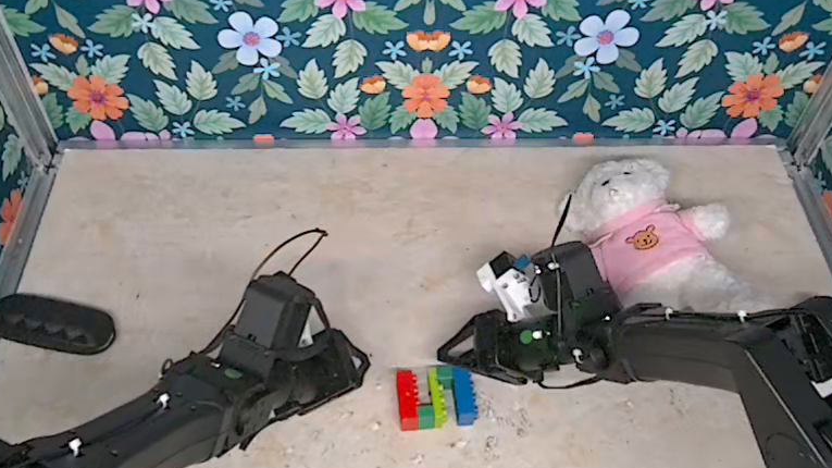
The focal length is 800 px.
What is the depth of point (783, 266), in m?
1.112
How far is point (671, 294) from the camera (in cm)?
97.9
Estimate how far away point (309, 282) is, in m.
1.060
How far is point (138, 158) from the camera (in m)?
1.227
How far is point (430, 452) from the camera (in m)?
0.920
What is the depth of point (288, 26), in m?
1.105
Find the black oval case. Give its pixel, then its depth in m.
(33, 320), 0.988 m
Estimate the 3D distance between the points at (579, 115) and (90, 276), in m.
0.751
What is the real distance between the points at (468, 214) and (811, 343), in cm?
59.7
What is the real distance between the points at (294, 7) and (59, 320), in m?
0.507
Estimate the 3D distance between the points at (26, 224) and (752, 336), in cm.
101.5
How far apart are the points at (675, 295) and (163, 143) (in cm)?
78.9
